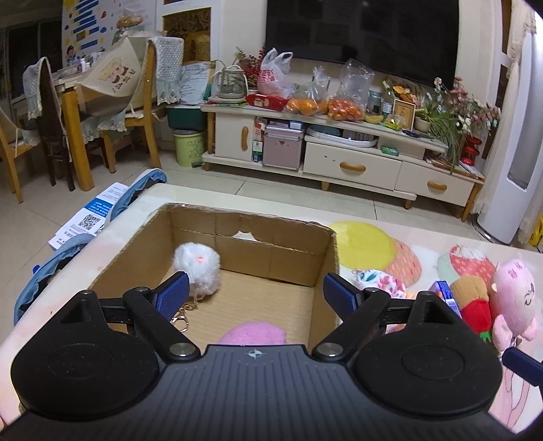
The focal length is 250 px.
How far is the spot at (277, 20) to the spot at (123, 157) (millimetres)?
1421
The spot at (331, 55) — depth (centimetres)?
112.5
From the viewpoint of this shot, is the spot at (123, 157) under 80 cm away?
no
